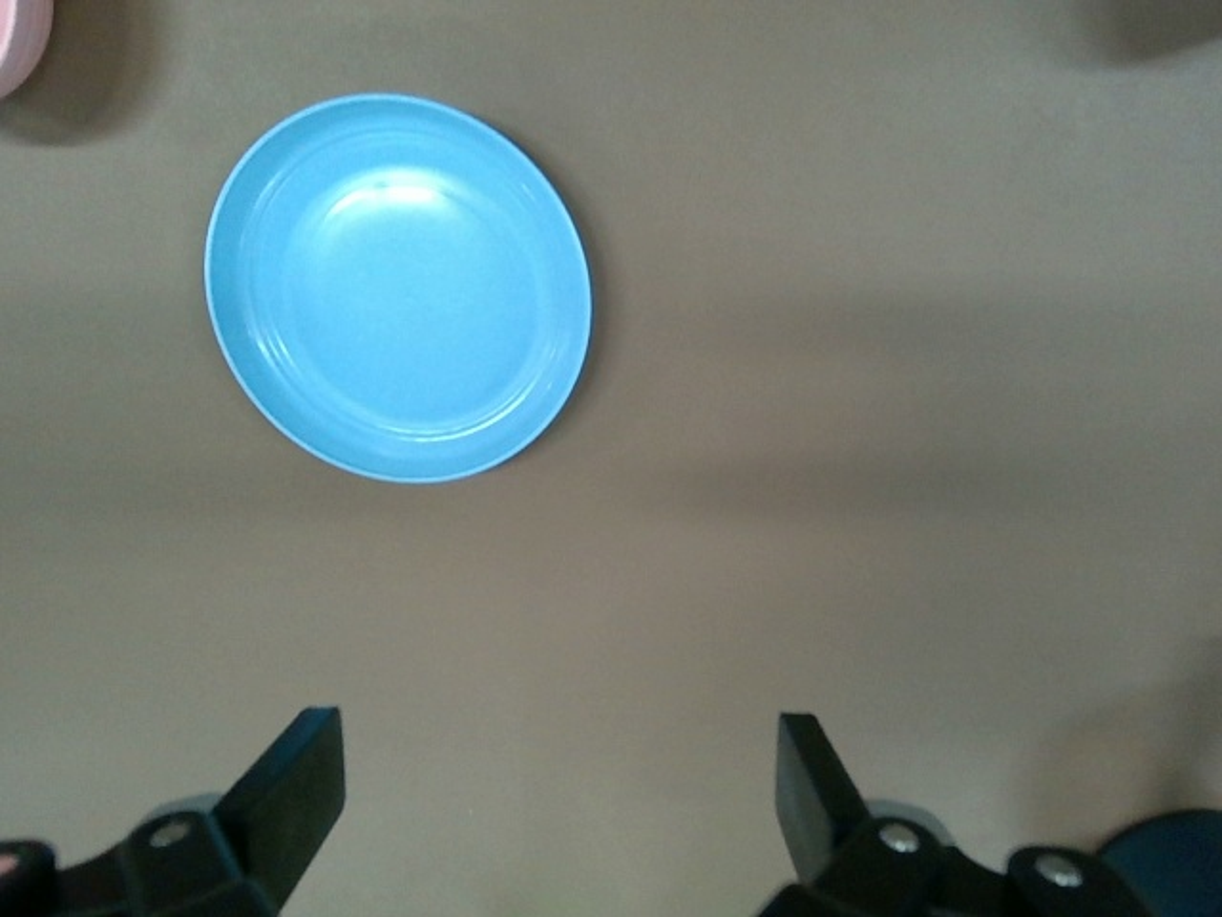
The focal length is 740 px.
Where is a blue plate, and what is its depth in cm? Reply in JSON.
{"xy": [396, 276], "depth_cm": 39.5}
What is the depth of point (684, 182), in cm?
38.3
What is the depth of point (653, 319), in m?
0.41
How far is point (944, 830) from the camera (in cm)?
53.8
